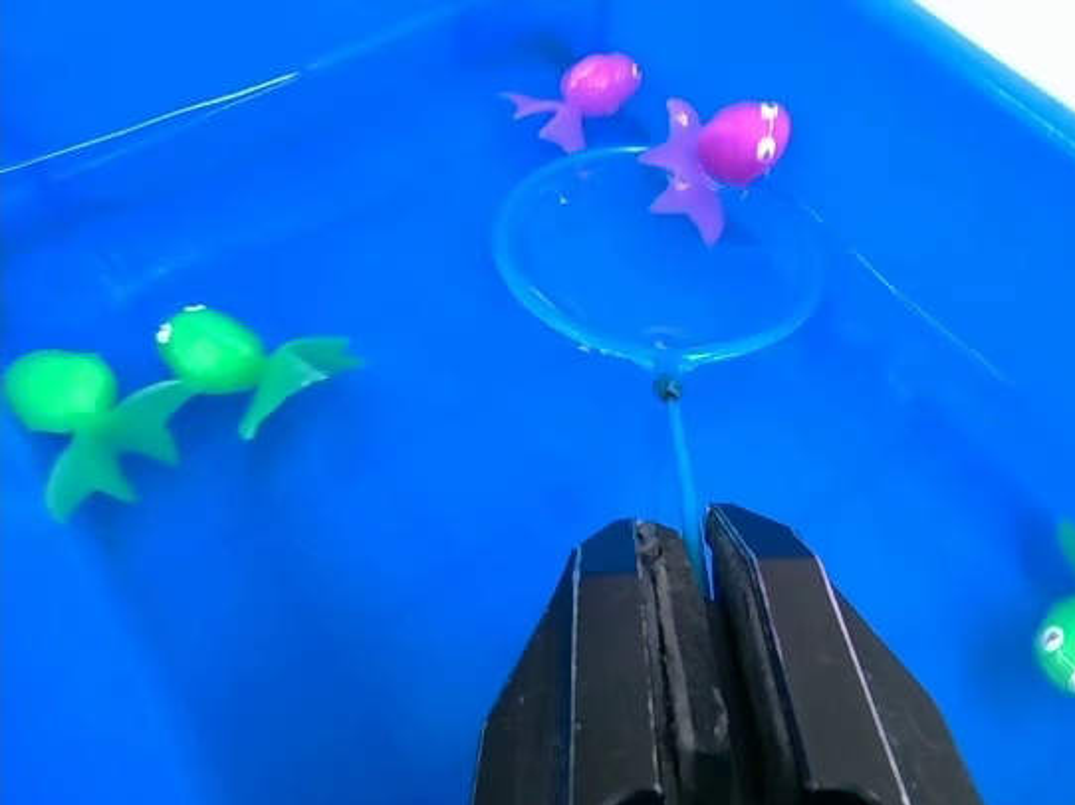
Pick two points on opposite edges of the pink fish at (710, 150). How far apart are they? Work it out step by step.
Physical span ≈ 2.8 cm
Endpoints: (672, 213), (740, 103)
Span in pixels = sqrt((740 - 672)^2 + (213 - 103)^2) = 129 px
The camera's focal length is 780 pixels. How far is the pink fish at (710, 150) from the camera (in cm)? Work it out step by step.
Depth = focal length * physical span / span in pixels = 780 * 2.8 / 129 = 16.9 cm
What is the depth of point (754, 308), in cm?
16.5
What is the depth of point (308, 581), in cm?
14.0
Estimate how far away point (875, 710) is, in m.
0.062
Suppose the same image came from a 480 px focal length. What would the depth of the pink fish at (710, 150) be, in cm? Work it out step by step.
Depth = focal length * physical span / span in pixels = 480 * 2.8 / 129 = 10.4 cm
